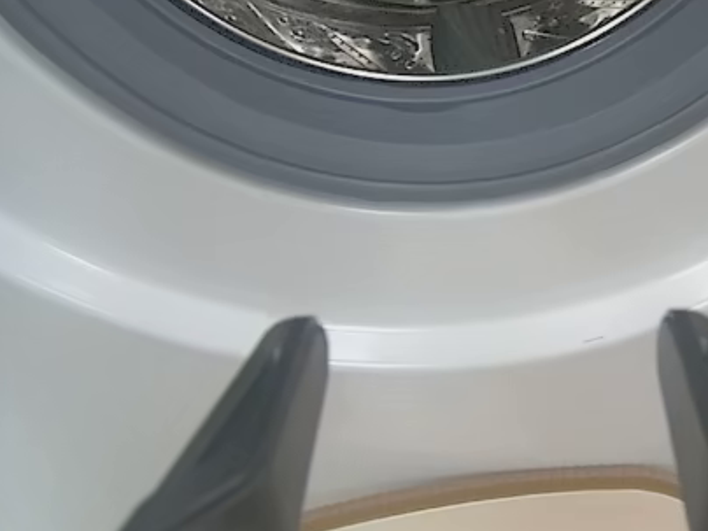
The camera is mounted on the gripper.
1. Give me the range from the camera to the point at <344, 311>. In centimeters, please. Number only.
39.6
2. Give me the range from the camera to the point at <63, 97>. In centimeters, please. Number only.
34.2
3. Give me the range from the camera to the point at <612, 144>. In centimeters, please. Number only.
33.8
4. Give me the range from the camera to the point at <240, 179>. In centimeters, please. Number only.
36.5
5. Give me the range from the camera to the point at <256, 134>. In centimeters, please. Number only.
35.1
